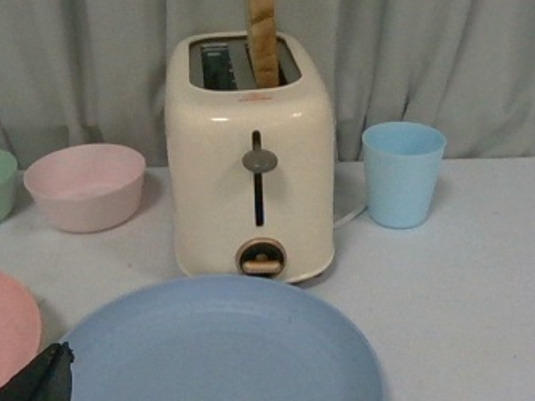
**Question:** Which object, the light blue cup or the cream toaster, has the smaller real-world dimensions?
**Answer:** The light blue cup

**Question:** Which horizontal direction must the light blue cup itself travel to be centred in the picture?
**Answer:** Left

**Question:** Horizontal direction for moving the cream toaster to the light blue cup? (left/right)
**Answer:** Right

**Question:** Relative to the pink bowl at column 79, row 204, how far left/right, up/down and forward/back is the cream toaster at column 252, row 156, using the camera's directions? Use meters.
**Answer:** 0.16 m right, 0.03 m up and 0.15 m back

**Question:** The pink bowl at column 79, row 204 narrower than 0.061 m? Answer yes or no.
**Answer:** No

